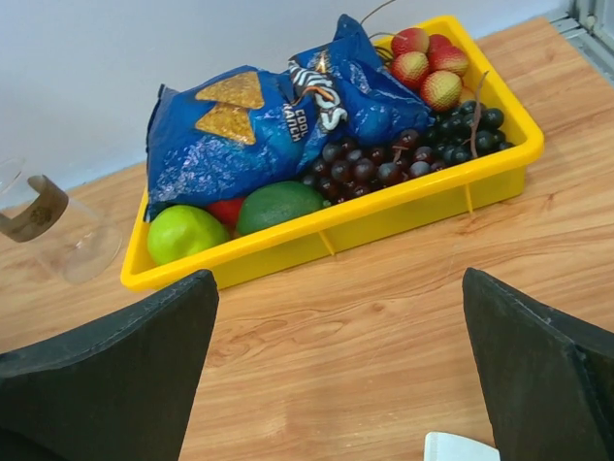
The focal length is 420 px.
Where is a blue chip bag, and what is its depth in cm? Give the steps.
Pixel: (241, 130)
Endpoints: (147, 159), (386, 71)
Apparent size = sqrt((386 - 147)^2 + (159 - 71)^2) = 255 px
Physical size: about 24.2 cm
Distance = focal length * physical size / apparent size = 420 * 24.2 / 255 = 39.9 cm
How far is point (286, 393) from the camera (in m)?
0.316
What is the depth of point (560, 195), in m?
0.343
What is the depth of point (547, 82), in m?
0.430
